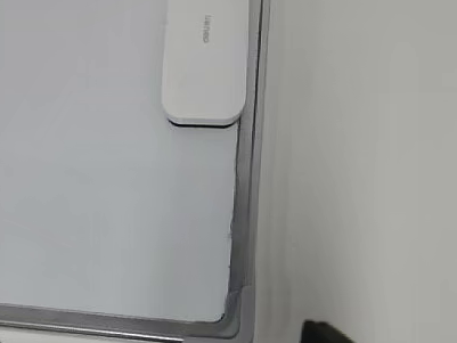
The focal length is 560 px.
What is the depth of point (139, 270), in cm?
40.2
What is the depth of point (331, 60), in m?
0.434
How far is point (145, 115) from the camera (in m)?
0.431
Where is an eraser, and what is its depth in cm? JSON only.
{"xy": [207, 58], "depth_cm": 43.1}
